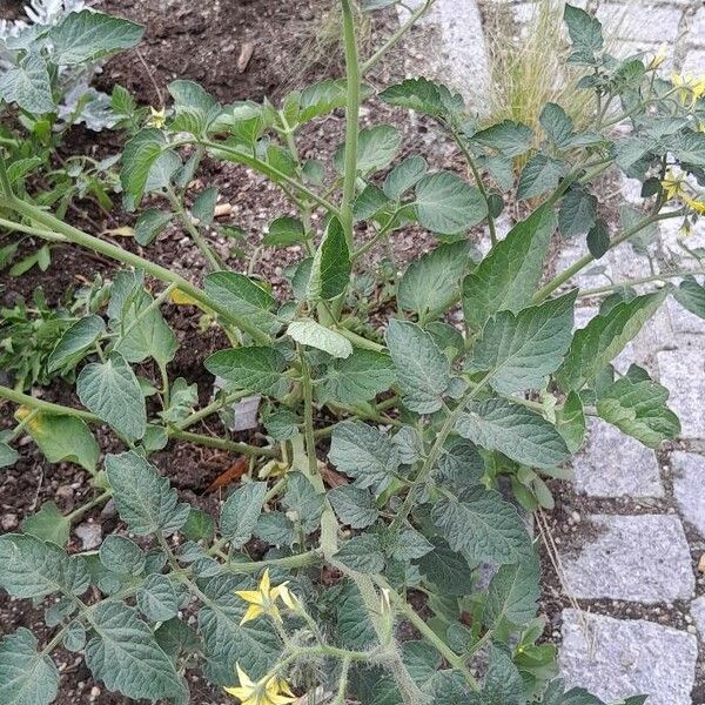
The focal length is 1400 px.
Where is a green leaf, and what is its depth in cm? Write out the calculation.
Position in the image: (509, 270)
Endpoints: (468, 324), (552, 213)
Size in the image = sqrt((552 - 468)^2 + (324 - 213)^2) = 139 px
Actual size ≈ 8.1 cm
Depth = focal length * actual size / size in the image = 1400 * 8.1 / 139 = 81.6 cm
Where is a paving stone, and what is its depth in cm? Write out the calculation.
Position in the image: (632, 561)
Endpoints: (563, 564), (690, 556)
Size in the image = sqrt((690 - 563)^2 + (564 - 556)^2) = 127 px
Actual size ≈ 9.6 cm
Depth = focal length * actual size / size in the image = 1400 * 9.6 / 127 = 105.8 cm
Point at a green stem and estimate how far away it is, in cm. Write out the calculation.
Position in the image: (591, 259)
Endpoints: (532, 299), (682, 210)
Size in the image = sqrt((682 - 532)^2 + (299 - 210)^2) = 174 px
Actual size ≈ 11.7 cm
Depth = focal length * actual size / size in the image = 1400 * 11.7 / 174 = 94.1 cm
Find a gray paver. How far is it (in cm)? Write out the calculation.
Position in the image: (628, 658)
Endpoints: (563, 644), (693, 673)
Size in the image = sqrt((693 - 563)^2 + (673 - 644)^2) = 133 px
Actual size ≈ 9.6 cm
Depth = focal length * actual size / size in the image = 1400 * 9.6 / 133 = 101.1 cm
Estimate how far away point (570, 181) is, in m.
0.905
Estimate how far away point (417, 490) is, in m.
0.784
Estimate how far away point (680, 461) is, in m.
1.108
